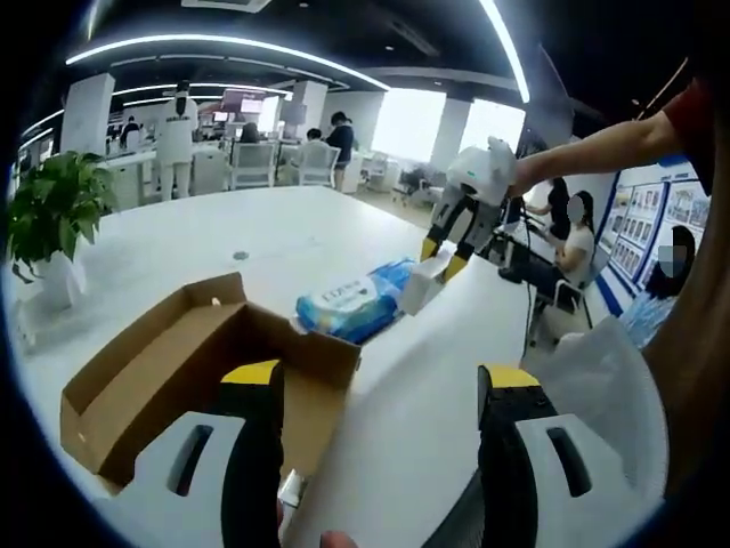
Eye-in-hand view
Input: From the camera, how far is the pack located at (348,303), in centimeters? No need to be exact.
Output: Estimated at 35 centimeters.
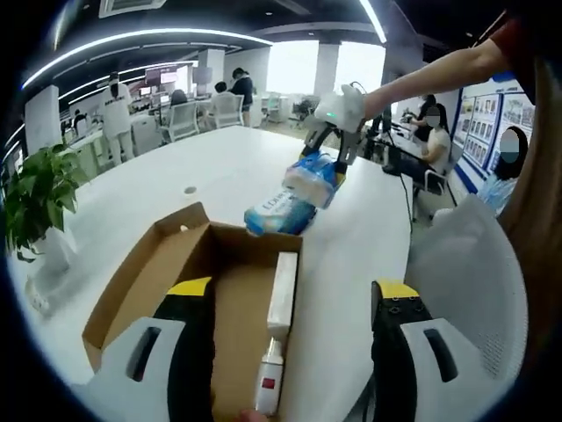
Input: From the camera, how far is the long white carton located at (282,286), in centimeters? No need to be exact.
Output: Estimated at 23 centimeters.
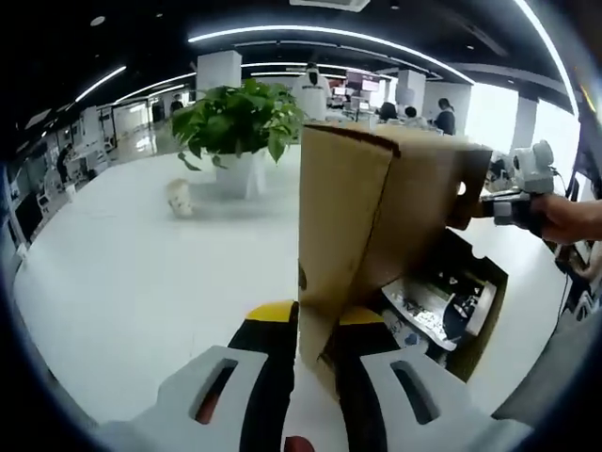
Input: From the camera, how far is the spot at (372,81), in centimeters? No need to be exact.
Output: Estimated at 280 centimeters.
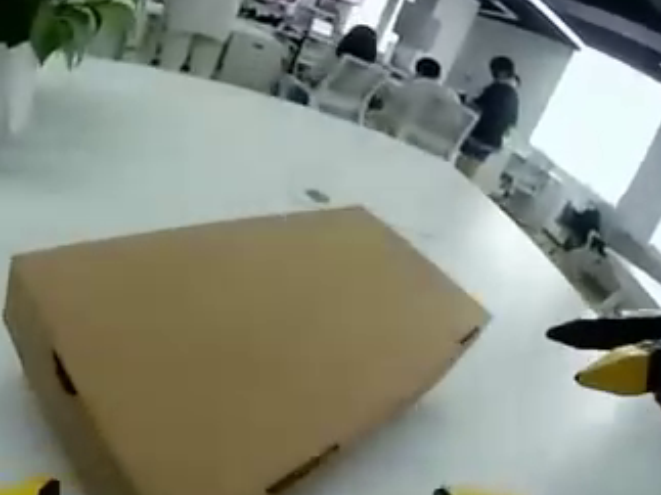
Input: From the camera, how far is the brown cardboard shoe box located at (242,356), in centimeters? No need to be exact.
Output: Estimated at 18 centimeters.
